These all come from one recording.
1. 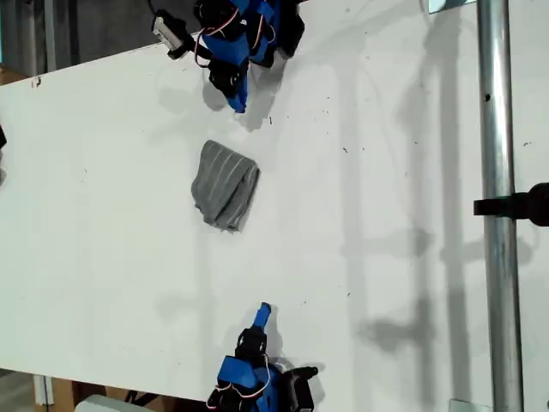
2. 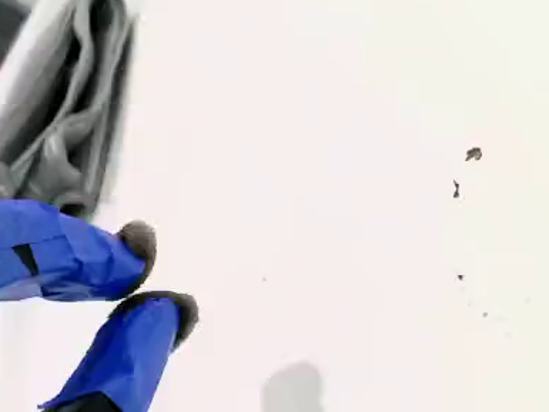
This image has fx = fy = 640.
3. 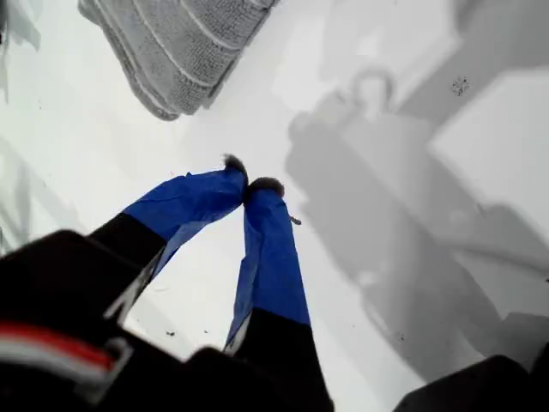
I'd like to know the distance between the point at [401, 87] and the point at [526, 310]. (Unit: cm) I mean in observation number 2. Close to 7.5 cm.
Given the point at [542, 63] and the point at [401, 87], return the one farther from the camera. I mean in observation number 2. It would be the point at [401, 87].
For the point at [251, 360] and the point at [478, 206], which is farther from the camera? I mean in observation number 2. It would be the point at [251, 360].
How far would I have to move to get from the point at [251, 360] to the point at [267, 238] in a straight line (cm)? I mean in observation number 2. My estimate is 3.7 cm.
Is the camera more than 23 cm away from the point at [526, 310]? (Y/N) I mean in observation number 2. N.
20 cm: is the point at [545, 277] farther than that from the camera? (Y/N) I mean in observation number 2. N.
